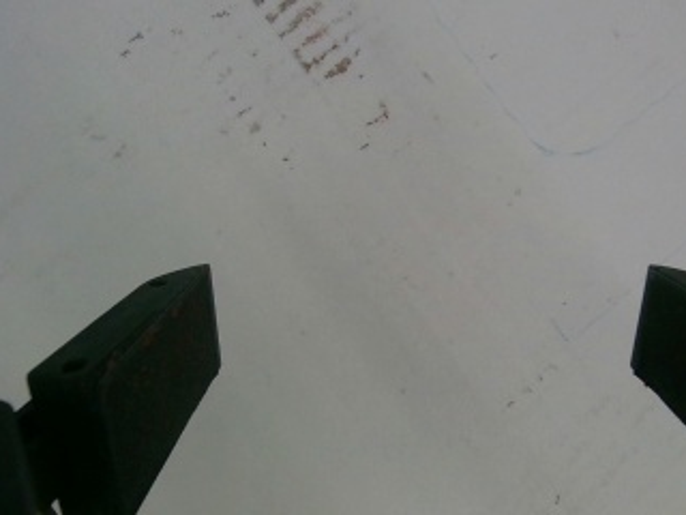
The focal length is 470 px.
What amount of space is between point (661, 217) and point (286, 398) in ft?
0.741

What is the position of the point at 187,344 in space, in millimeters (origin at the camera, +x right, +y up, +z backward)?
(-27, -15, -85)

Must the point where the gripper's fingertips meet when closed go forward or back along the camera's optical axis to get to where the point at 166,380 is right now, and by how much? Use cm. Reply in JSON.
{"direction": "back", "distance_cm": 3.4}

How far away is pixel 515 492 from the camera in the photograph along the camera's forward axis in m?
0.234

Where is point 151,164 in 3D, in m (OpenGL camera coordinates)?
(-0.096, 0.047, -0.243)

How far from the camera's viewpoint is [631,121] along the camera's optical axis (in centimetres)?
24.9

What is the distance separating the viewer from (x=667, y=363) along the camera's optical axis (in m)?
0.082

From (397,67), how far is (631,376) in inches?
8.24

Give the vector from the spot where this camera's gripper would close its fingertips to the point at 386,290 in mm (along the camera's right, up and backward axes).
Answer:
(5, -11, -129)

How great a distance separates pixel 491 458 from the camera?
0.235 metres

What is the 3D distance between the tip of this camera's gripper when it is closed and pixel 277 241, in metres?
0.140

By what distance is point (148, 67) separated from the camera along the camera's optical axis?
0.246 m

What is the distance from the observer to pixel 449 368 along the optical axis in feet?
0.781

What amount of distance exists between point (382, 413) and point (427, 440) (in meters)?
0.027

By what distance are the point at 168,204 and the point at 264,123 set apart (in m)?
0.064

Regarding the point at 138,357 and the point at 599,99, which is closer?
the point at 138,357

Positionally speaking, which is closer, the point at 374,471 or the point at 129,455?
the point at 129,455

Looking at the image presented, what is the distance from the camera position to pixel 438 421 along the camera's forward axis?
9.31 inches

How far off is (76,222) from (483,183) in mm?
208

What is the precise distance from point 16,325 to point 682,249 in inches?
13.74

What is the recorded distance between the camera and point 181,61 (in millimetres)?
247

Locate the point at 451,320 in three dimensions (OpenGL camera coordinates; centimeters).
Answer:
(5.7, -3.3, -24.0)

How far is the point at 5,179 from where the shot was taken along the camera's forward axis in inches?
9.50

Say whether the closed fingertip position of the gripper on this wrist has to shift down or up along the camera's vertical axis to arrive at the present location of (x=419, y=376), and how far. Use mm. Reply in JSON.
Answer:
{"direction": "down", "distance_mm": 55}
